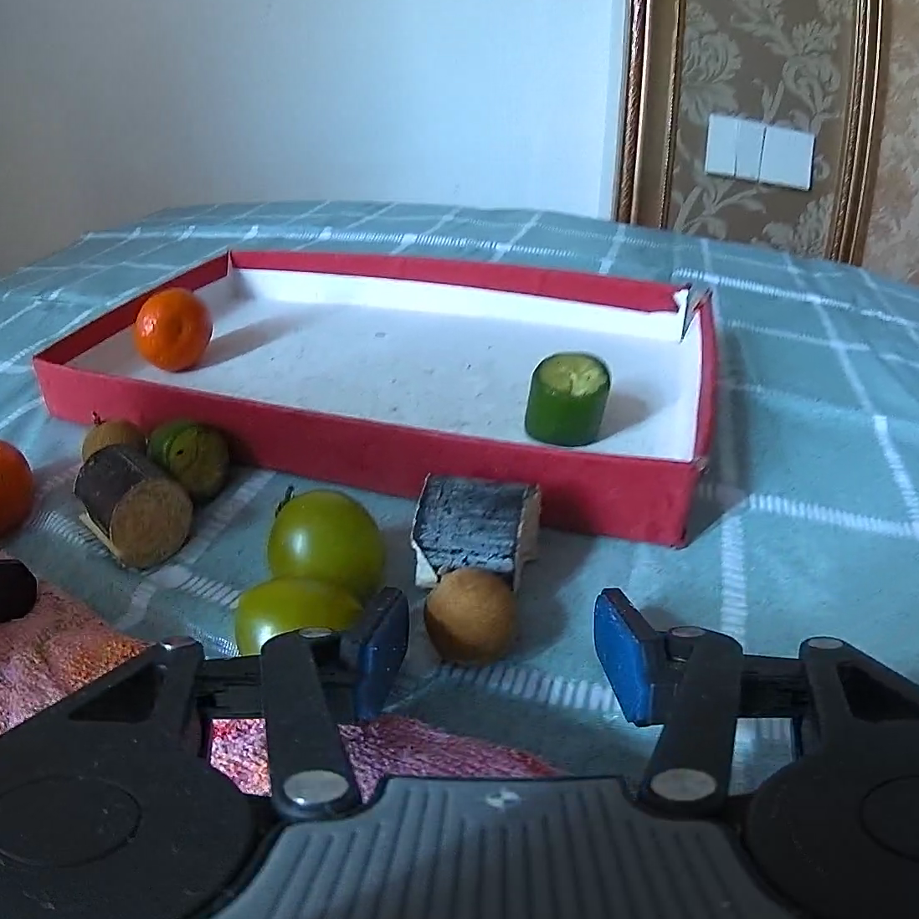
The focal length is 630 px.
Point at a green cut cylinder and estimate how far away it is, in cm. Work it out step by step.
Location: (568, 398)
Edge pixels: (529, 392), (605, 405)
Size in pixels = √((605 - 529)² + (405 - 392)²) = 77 px
Actual size ≈ 3.1 cm
Distance = focal length × actual size / size in pixels = 630 × 3.1 / 77 = 25.4 cm
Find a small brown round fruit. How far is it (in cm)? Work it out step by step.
Location: (470, 613)
Edge pixels: (470, 567), (470, 664)
Size in pixels = 664 - 567 = 97 px
Actual size ≈ 2.6 cm
Distance = focal length × actual size / size in pixels = 630 × 2.6 / 97 = 16.9 cm
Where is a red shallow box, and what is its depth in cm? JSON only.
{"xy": [374, 453], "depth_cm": 21.3}
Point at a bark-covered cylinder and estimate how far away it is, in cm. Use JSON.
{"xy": [133, 511], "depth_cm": 17.6}
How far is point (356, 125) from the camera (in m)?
0.854
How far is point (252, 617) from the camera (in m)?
0.139
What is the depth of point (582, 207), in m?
0.920
